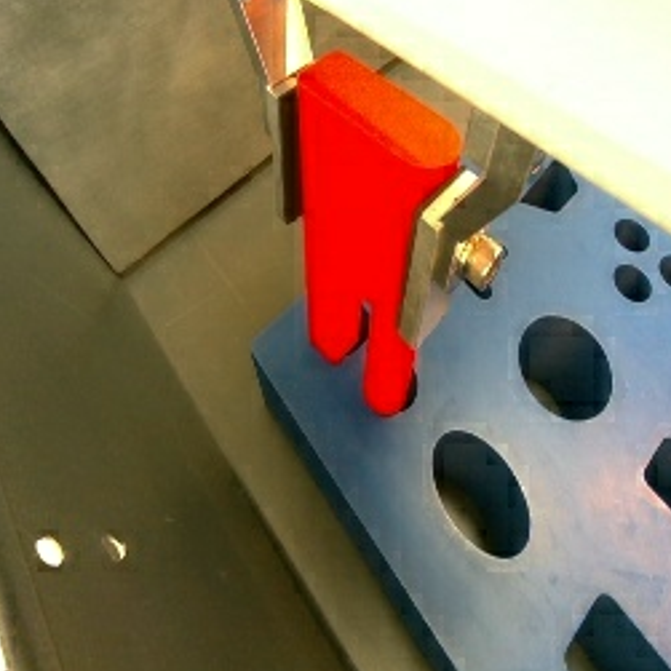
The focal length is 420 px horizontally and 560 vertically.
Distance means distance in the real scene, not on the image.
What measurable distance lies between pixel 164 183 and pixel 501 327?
0.23 metres

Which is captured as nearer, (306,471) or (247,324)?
(306,471)

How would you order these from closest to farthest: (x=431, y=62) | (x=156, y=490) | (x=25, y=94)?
(x=431, y=62), (x=156, y=490), (x=25, y=94)

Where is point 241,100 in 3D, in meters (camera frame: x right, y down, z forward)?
(-0.070, -0.133, 0.313)

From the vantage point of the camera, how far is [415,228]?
11.5cm

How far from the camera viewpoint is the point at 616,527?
0.557 feet

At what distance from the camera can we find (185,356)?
263mm

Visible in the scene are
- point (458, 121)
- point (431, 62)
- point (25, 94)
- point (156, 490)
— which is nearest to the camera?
point (431, 62)

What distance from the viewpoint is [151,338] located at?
26.0 cm

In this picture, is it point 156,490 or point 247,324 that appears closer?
point 156,490

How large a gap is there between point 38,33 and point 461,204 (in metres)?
0.28

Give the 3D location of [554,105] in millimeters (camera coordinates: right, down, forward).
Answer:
(36, -28, 68)

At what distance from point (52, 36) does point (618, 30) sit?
11.95 inches

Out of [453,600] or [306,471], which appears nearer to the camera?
[453,600]

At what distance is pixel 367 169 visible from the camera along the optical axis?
121 mm

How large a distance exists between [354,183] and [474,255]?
0.04 metres

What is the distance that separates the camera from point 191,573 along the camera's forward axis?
0.437 feet

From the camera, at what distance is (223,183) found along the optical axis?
312mm

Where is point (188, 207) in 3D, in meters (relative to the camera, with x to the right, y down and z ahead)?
(-0.107, -0.070, 0.302)

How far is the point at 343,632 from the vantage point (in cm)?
19.8

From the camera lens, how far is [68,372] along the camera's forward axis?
14.6cm

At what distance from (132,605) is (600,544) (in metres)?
0.17

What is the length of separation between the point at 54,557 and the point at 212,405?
159mm
